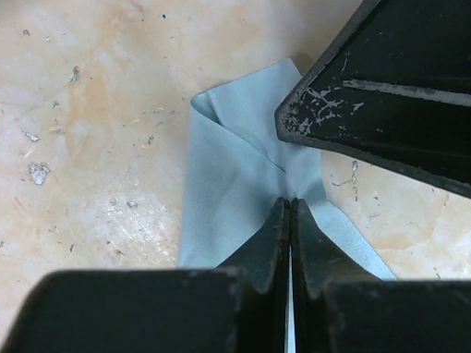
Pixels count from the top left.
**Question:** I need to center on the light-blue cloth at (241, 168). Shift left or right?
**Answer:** left

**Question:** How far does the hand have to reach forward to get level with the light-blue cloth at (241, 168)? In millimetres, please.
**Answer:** roughly 11 millimetres

